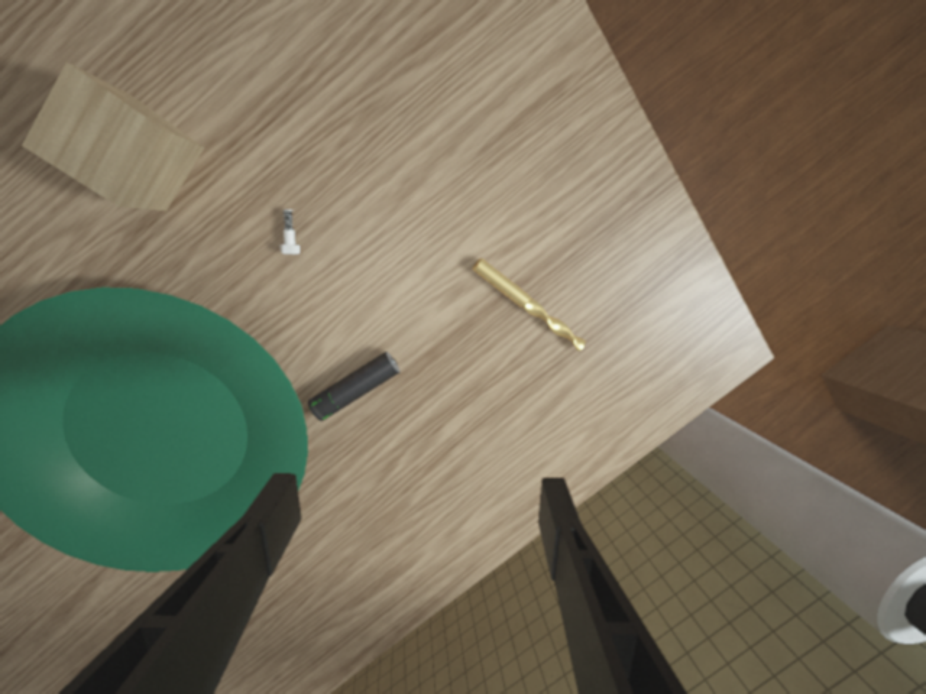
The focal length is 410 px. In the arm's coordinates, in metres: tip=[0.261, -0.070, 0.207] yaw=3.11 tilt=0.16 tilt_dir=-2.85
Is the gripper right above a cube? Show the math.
Cube: at (112, 142)
Going straight down, the gripper lands at: (410, 372)
Gap right in the image ~ -0.110 m
Gap up in the image ~ 0.109 m
Image right, in the arm's axes = (cos(yaw), sin(yaw)) = (cos(3.11), sin(3.11)) = (-1.000, 0.032)
Image up, in the arm's axes = (-sin(yaw), cos(yaw)) = (-0.032, -1.000)
Move = gap right * image right + gap up * image up = -0.110 * (-1.000, 0.032) + 0.109 * (-0.032, -1.000) = (0.107, -0.113) m
New position = tip + move = (0.261, -0.070) + (0.107, -0.113) = (0.368, -0.183) m
Length of the move = sqrt(0.107**2 + (-0.113)**2) = 0.156 m
Lined up (within 0.02 m)? 0.156 >= 0.02, so no
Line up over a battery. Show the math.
Battery: at (353, 386)
Going straight down, the gripper lands at: (410, 372)
Gap right in the image ~ -0.030 m
Gap up in the image ~ -0.001 m
Image right, in the arm's axes = (cos(yaw), sin(yaw)) = (cos(3.11), sin(3.11)) = (-1.000, 0.032)
Image up, in the arm's axes = (-sin(yaw), cos(yaw)) = (-0.032, -1.000)
Move = gap right * image right + gap up * image up = -0.030 * (-1.000, 0.032) + (-0.001) * (-0.032, -1.000) = (0.030, 0.000) m
New position = tip + move = (0.261, -0.070) + (0.030, 0.000) = (0.291, -0.070) m
Length of the move = sqrt(0.030**2 + 0.000**2) = 0.030 m
Lined up before moving (within 0.02 m)? 0.030 >= 0.02, so no
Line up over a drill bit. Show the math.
Drill bit: at (524, 301)
Going straight down, the gripper lands at: (410, 372)
Gap right in the image ~ 0.062 m
Gap up in the image ~ 0.042 m
Image right, in the arm's axes = (cos(yaw), sin(yaw)) = (cos(3.11), sin(3.11)) = (-1.000, 0.032)
Image up, in the arm's axes = (-sin(yaw), cos(yaw)) = (-0.032, -1.000)
Move = gap right * image right + gap up * image up = 0.062 * (-1.000, 0.032) + 0.042 * (-0.032, -1.000) = (-0.063, -0.040) m
New position = tip + move = (0.261, -0.070) + (-0.063, -0.040) = (0.198, -0.110) m
Length of the move = sqrt((-0.063)**2 + (-0.040)**2) = 0.075 m
Lined up before moving (within 0.02 m)? 0.075 >= 0.02, so no
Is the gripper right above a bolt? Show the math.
Bolt: at (288, 234)
Going straight down, the gripper lands at: (410, 372)
Gap right in the image ~ -0.057 m
Gap up in the image ~ 0.075 m
Image right, in the arm's axes = (cos(yaw), sin(yaw)) = (cos(3.11), sin(3.11)) = (-1.000, 0.032)
Image up, in the arm's axes = (-sin(yaw), cos(yaw)) = (-0.032, -1.000)
Move = gap right * image right + gap up * image up = -0.057 * (-1.000, 0.032) + 0.075 * (-0.032, -1.000) = (0.055, -0.077) m
New position = tip + move = (0.261, -0.070) + (0.055, -0.077) = (0.316, -0.147) m
Length of the move = sqrt(0.055**2 + (-0.077)**2) = 0.095 m
Lined up (within 0.02 m)? 0.095 >= 0.02, so no
